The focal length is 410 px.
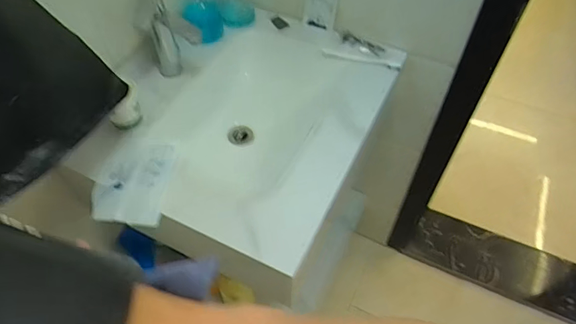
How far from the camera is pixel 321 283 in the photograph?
123.2cm

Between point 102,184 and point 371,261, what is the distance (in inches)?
41.49

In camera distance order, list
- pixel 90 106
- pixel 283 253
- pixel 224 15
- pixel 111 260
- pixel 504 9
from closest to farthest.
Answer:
pixel 111 260 < pixel 90 106 < pixel 283 253 < pixel 504 9 < pixel 224 15

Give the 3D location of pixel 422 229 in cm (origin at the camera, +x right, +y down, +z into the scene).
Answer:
(54.7, 27.7, 165.5)

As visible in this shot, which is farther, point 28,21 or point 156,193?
point 156,193

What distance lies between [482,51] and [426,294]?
931 millimetres

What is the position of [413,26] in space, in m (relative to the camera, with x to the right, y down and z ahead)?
(0.289, -0.312, 0.936)

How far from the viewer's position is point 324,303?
1.235 metres

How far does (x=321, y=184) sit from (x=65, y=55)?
0.428 m

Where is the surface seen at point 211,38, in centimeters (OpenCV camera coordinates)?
(-18.0, -29.3, 96.5)

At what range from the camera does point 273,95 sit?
97.0 cm

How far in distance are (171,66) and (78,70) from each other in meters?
0.335

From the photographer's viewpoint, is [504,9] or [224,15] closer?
[504,9]

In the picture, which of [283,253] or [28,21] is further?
[283,253]

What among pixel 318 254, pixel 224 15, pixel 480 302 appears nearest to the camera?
pixel 224 15

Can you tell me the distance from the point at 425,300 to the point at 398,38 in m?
0.968

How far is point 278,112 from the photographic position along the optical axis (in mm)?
962

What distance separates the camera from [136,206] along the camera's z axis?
68.0 centimetres

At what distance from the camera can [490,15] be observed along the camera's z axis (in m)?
0.867

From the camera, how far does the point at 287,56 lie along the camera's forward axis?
98.3 centimetres

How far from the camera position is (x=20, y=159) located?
50.9 centimetres

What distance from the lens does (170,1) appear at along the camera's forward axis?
35.68 inches

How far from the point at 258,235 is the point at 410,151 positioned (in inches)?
26.39
